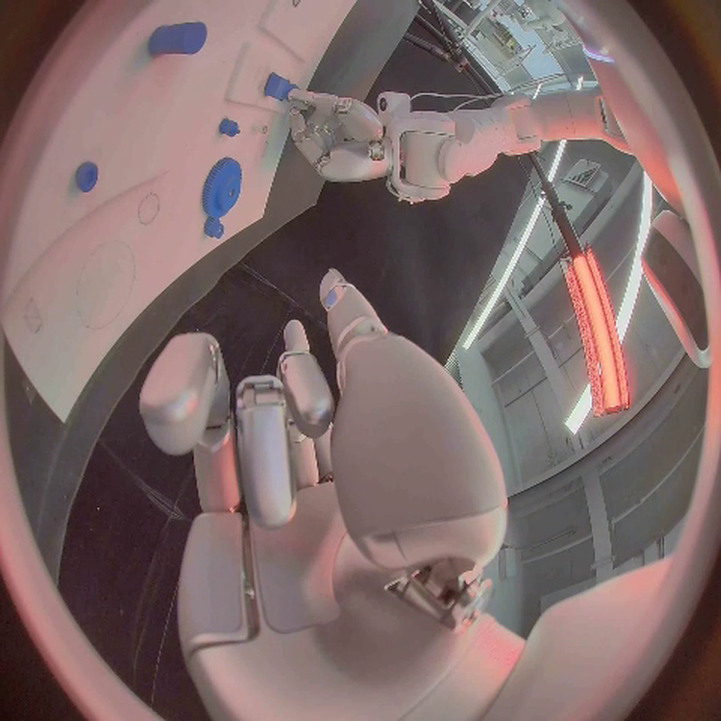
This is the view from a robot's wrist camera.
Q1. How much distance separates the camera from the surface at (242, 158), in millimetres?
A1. approximately 187 millimetres

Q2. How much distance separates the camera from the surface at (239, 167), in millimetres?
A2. approximately 177 millimetres

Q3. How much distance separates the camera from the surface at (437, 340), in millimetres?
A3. approximately 1278 millimetres

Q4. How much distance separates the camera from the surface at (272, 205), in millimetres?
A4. approximately 360 millimetres

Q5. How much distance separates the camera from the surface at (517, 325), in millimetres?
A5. approximately 2478 millimetres

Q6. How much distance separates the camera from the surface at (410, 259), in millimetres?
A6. approximately 1061 millimetres

